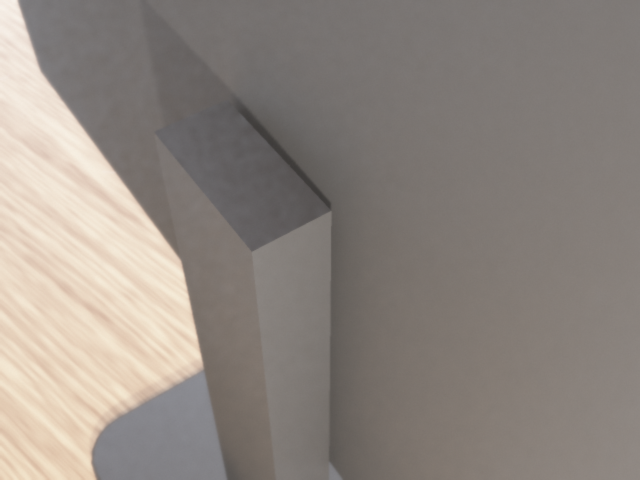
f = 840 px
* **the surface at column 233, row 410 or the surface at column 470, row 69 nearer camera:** The surface at column 470, row 69.
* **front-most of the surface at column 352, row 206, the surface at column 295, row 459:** The surface at column 352, row 206.
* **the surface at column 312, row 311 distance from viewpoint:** 25.4 cm.
